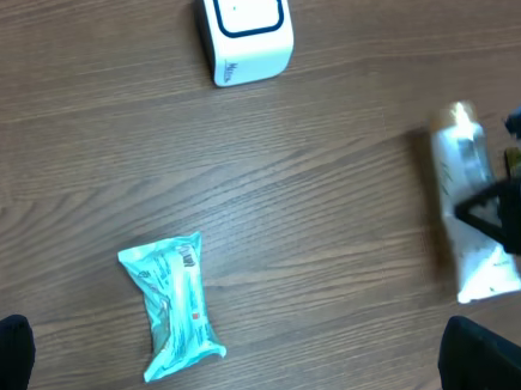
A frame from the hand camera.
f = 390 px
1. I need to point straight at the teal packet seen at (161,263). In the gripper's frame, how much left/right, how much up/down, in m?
0.067 left and 0.149 down
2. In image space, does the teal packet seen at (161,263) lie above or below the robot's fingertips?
above
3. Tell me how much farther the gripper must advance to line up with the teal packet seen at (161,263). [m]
0.242
